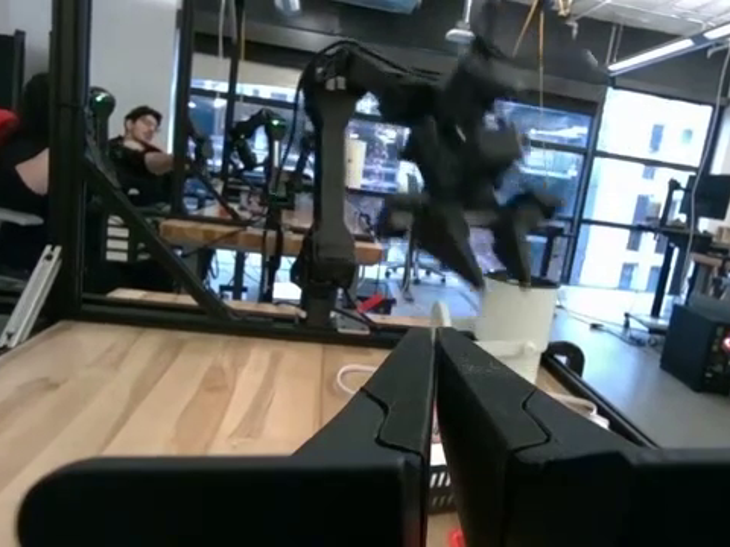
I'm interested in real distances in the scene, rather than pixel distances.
Distance (the point at (x=517, y=356), the point at (x=543, y=414)):
62 cm
depth of the point at (x=724, y=331):
286 cm
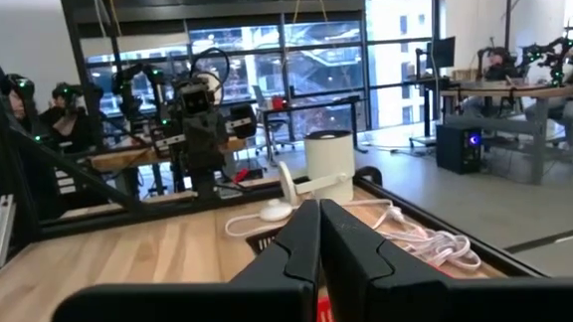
Distance (the point at (x=228, y=12), the point at (x=340, y=136)):
402 cm
depth of the point at (x=486, y=32):
398 cm
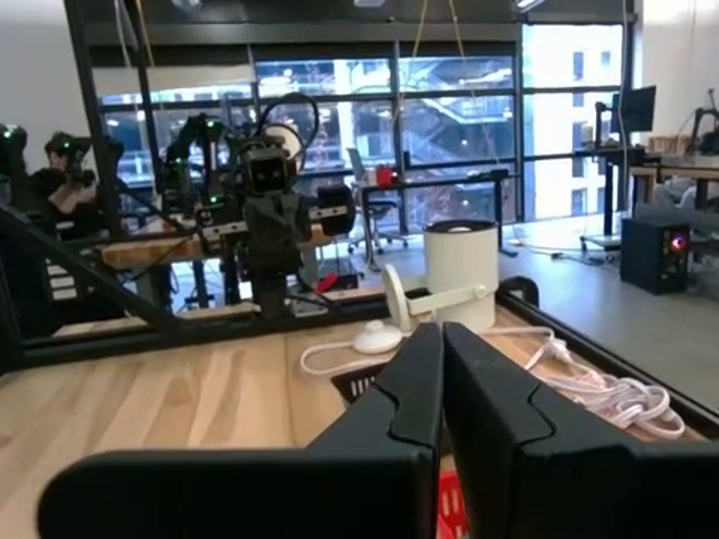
Distance (the point at (x=638, y=33), the point at (x=243, y=430)):
523 cm
depth of the point at (x=38, y=234):
69 cm
